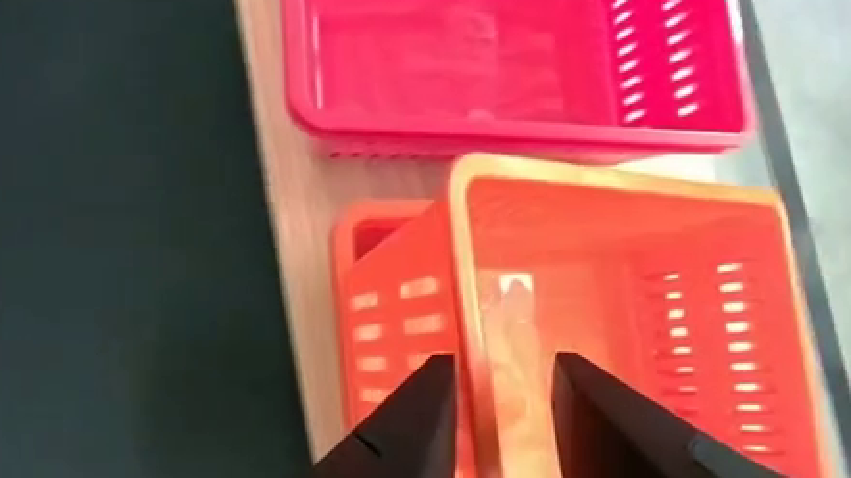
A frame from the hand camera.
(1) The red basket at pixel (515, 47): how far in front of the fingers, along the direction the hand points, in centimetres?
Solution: Approximately 20.0 cm.
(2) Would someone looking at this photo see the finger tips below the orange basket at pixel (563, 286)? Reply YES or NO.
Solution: YES.
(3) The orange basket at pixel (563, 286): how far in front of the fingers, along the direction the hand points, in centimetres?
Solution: Approximately 12.4 cm.
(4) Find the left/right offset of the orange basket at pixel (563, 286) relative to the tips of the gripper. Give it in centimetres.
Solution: That's 2.8 cm right.
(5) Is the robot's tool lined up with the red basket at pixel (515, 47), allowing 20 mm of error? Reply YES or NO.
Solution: NO.
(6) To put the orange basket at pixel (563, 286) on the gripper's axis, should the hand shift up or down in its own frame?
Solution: It's down in the gripper's frame.
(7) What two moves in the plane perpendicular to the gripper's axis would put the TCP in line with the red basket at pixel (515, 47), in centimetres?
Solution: Shift 1.4 cm right and 5.8 cm up.
